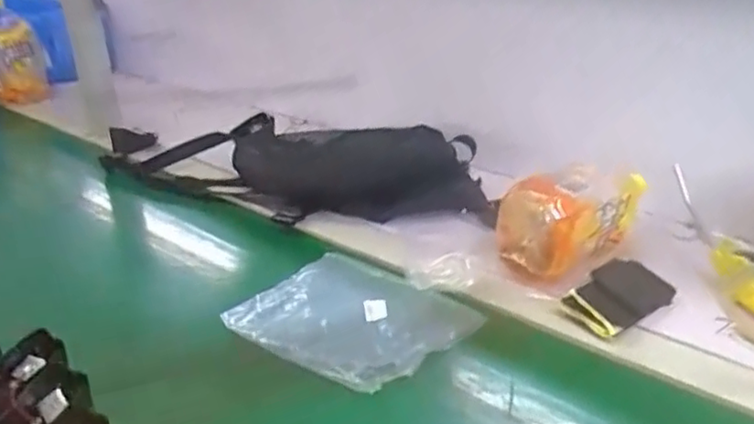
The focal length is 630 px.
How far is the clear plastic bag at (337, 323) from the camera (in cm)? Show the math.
Opposite edges: (221, 315), (485, 320)
Actual span ≈ 25.4 cm
Apparent span = sqrt((485 - 221)^2 + (320 - 315)^2) = 264 px
Depth = focal length * actual span / apparent span = 630 * 25.4 / 264 = 60.6 cm
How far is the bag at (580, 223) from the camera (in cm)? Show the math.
Opposite edges: (499, 254), (641, 174)
Actual span ≈ 17.2 cm
Apparent span = sqrt((641 - 499)^2 + (254 - 174)^2) = 163 px
Depth = focal length * actual span / apparent span = 630 * 17.2 / 163 = 66.5 cm
